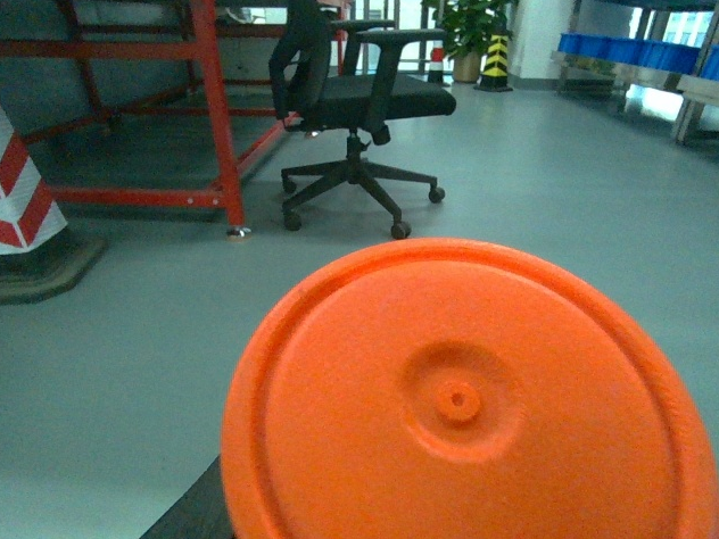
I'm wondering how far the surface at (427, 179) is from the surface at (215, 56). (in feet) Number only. 2.8
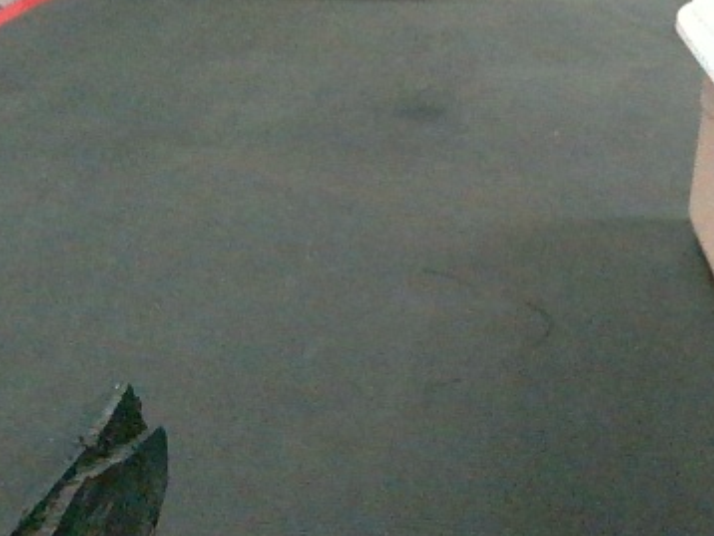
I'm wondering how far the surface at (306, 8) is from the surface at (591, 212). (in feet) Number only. 1.9
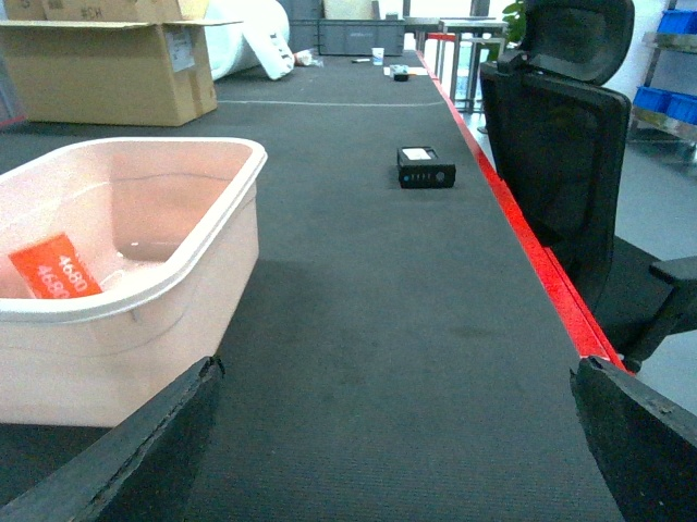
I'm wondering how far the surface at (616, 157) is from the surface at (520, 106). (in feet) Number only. 0.8
